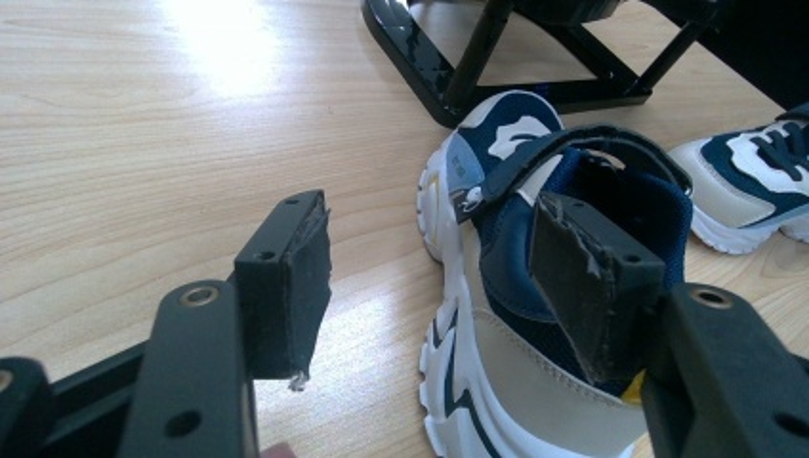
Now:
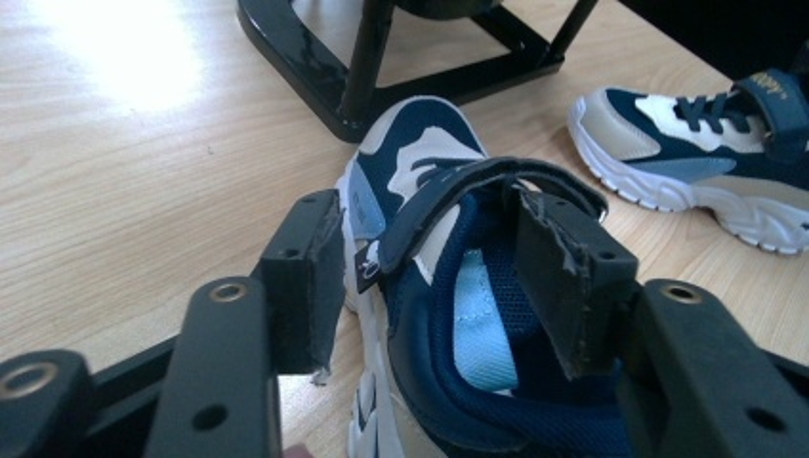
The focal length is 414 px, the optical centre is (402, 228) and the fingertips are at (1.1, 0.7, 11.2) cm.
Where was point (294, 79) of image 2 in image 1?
[406, 67]
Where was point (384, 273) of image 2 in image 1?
[487, 202]
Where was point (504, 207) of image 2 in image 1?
[598, 168]
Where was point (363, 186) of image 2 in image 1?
[464, 150]
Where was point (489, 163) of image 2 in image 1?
[590, 126]
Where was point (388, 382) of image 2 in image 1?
[472, 300]
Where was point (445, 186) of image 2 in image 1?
[549, 139]
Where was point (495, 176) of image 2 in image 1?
[595, 137]
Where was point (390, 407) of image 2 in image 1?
[471, 321]
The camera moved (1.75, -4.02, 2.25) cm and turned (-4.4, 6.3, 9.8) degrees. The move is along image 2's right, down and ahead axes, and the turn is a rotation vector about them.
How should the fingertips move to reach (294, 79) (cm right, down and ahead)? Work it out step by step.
Match in image 1: (406, 67)
Lens distortion: small
With the camera's turn undone = (406, 67) rotated by (4.4, -6.3, -9.8) degrees = (328, 33)
Shift in y = 33 − 79 = -46 px
Pixels from centre = 33 − 228 = -195 px
Depth = (focal length × move down − pixels from centre × move ahead) ÷ shift = (414 × (-4.02) − (-195) × 2.25) ÷ (-46) = (-1664.28 − (-438.75)) ÷ (-46) = -1225.53 ÷ (-46) = 26.6 cm
Right of the camera = (x − centre x) × depth ÷ focal length = (294 − 402) × 26.6 ÷ 414 = -6.9 cm
Down from the camera = (y − centre y) × depth ÷ focal length = (79 − 228) × 26.6 ÷ 414 = -9.6 cm
Offset = (right, down, depth) − fingertips = (-6.9, -9.6, 26.6) − (1.1, 0.7, 11.2) = (-8.0, -10.3, 15.4) cm
Between the fingers? no
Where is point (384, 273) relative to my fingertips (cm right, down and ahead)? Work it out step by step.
Match in image 1: (487, 202)
Lens distortion: small
With the camera's turn undone = (487, 202) rotated by (4.4, -6.3, -9.8) degrees = (433, 160)
Shift in y = 160 − 273 = -113 px
Pixels from centre = 160 − 228 = -68 px
Depth = (focal length × move down − pixels from centre × move ahead) ÷ shift = (414 × (-4.02) − (-68) × 2.25) ÷ (-113) = (-1664.28 − (-153)) ÷ (-113) = -1511.28 ÷ (-113) = 13.4 cm
Right of the camera = (x − centre x) × depth ÷ focal length = (384 − 402) × 13.4 ÷ 414 = -0.6 cm
Down from the camera = (y − centre y) × depth ÷ focal length = (273 − 228) × 13.4 ÷ 414 = 1.5 cm
Offset = (right, down, depth) − fingertips = (-0.6, 1.5, 13.4) − (1.1, 0.7, 11.2) = (-1.7, 0.8, 2.2) cm
Between the fingers? no
